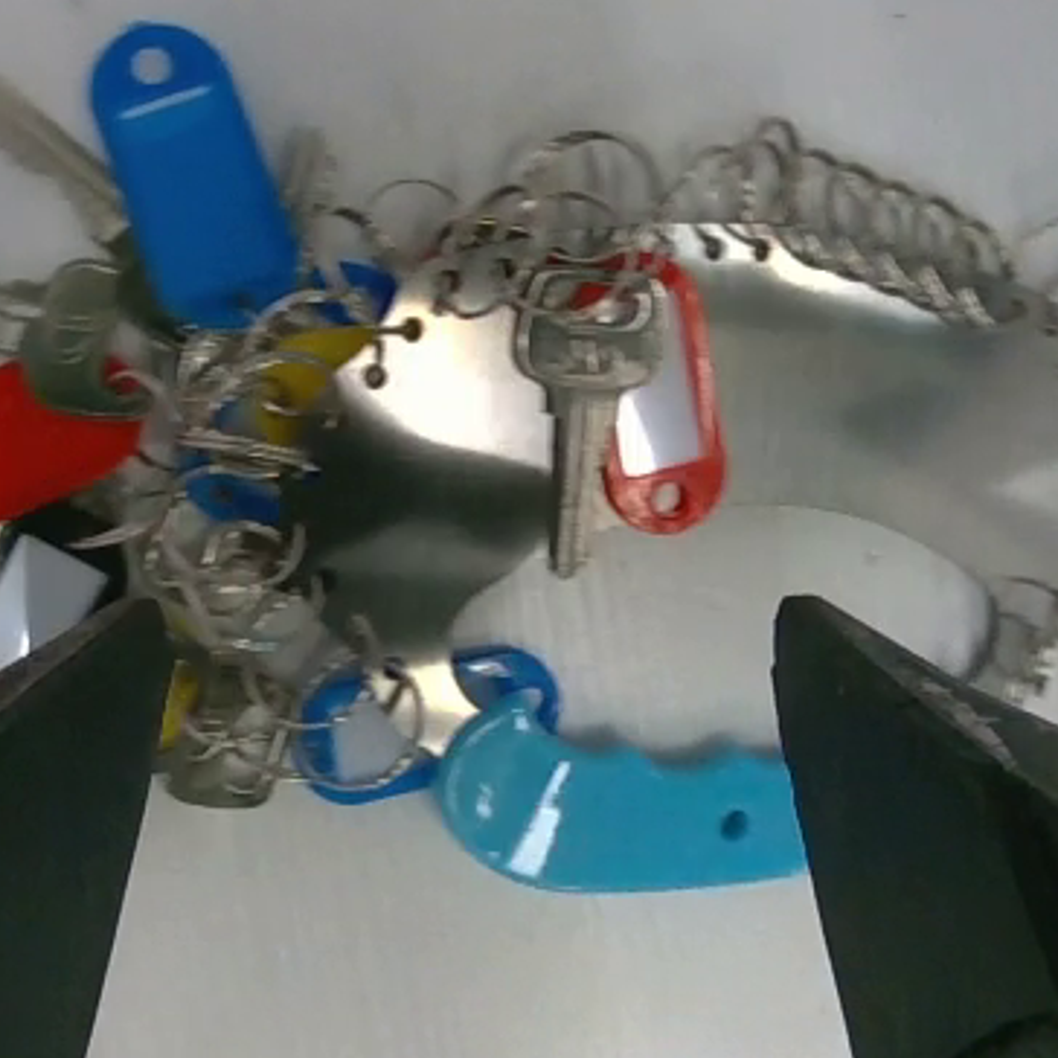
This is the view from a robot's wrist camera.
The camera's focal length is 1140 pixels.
If you edit the photo so the light-blue plastic handle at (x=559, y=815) and the blue tag at (x=216, y=245) trade places, would the light-blue plastic handle then be on the right or left of the blue tag at (x=216, y=245)?
left
If someone pokes the left side of the light-blue plastic handle from the camera's perspective, does it slide closer or farther with respect to the blue tag at (x=216, y=245)?
farther
Taking image rows numbered from the top, is the row of the blue tag at (x=216, y=245) minus the row of the light-blue plastic handle negative or positive?
negative
